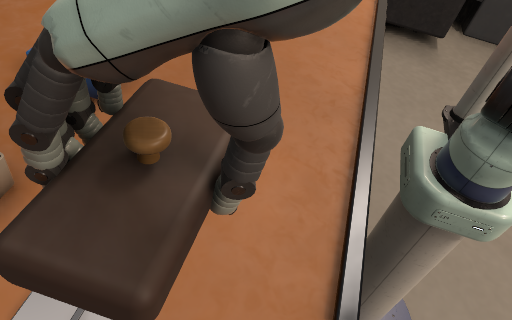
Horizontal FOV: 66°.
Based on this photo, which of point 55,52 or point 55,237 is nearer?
point 55,52

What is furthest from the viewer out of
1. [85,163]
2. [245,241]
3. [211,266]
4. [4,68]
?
[4,68]

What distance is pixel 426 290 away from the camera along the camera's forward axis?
59.32 inches

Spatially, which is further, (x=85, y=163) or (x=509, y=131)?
(x=509, y=131)

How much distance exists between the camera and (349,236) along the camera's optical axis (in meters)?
0.54

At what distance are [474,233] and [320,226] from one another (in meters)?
0.40

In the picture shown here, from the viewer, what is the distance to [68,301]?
0.510 ft

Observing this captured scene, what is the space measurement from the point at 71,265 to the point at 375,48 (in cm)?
91.1

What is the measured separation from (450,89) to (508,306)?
150.7cm

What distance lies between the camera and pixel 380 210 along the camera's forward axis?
68.72 inches

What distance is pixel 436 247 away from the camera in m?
0.86

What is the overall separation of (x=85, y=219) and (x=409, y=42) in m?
3.18

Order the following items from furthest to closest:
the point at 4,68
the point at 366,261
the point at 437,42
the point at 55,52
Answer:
the point at 437,42 > the point at 366,261 > the point at 4,68 > the point at 55,52

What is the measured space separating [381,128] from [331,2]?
215.3 centimetres

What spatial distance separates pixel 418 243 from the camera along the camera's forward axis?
0.87 m

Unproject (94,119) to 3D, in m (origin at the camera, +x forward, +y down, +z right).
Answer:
(0.210, -0.022, -0.086)

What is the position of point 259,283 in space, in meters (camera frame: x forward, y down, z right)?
(0.485, 0.153, 0.004)

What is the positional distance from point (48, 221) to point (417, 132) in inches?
32.95

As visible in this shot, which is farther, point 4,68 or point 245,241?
point 4,68

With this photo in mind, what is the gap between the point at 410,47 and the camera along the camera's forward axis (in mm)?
2896

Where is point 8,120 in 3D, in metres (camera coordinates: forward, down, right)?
(0.595, -0.060, -0.375)

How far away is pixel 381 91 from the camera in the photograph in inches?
95.11

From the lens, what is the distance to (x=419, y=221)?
0.84 metres
